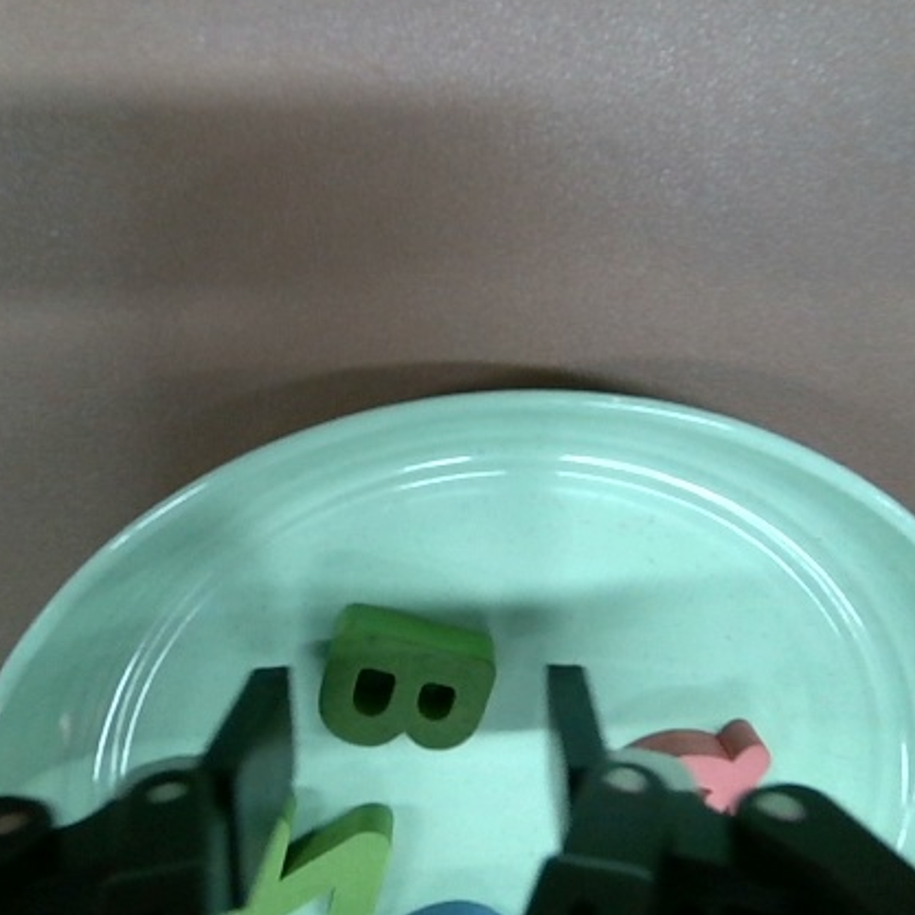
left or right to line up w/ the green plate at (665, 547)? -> right
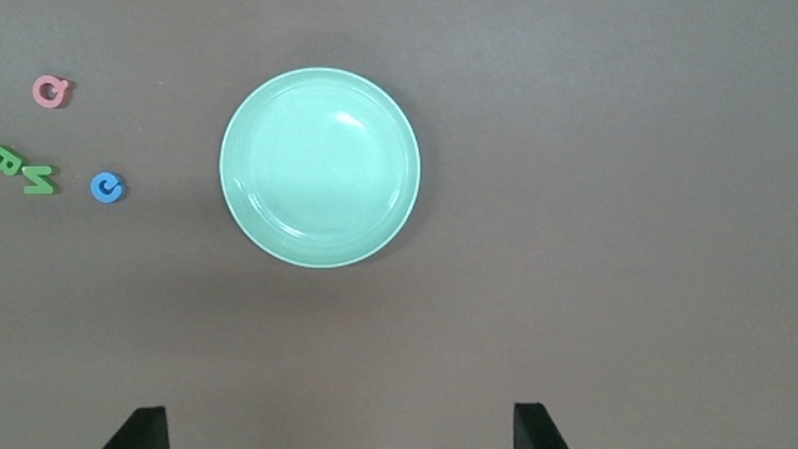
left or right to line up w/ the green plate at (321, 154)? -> left
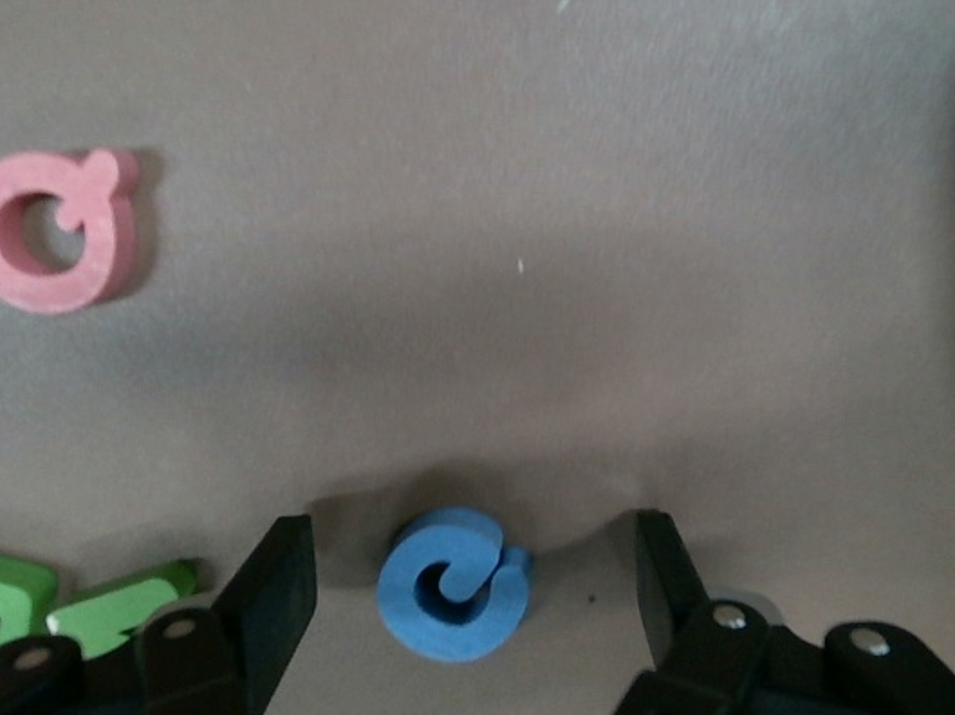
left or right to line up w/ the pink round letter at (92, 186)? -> left
